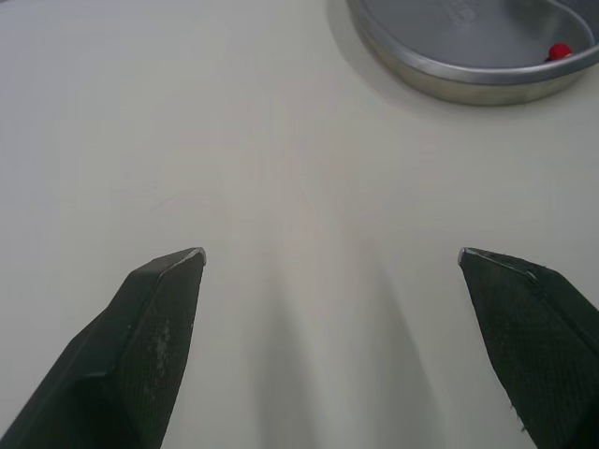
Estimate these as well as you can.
### How far is the surface at (261, 191) away from the surface at (173, 166)?
A: 0.01 m
B: 0.02 m
C: 0.05 m
D: 0.11 m
C

### What is the depth value of the surface at (261, 191)?
A: 0.30 m
B: 0.17 m
C: 0.10 m
B

### How far into the scene is the surface at (567, 321), counting from the camera?
A: 0.15 m
B: 0.10 m
C: 0.06 m
D: 0.22 m
C

### Say how far the surface at (142, 346) is from the surface at (304, 212).
A: 0.49 m
B: 0.23 m
C: 1.06 m
D: 0.11 m
D

### Which one is closer up, the surface at (142, 346) or the surface at (290, 378)?
A: the surface at (290, 378)
B: the surface at (142, 346)
B

### depth from camera for the surface at (304, 212)
A: 0.11 m
B: 0.16 m
C: 0.23 m
B

### Depth to the surface at (349, 148), please.
A: 0.29 m
B: 0.49 m
C: 0.17 m
C

### How far is the surface at (173, 166) from where the picture was taken?
A: 0.39 m
B: 0.18 m
B

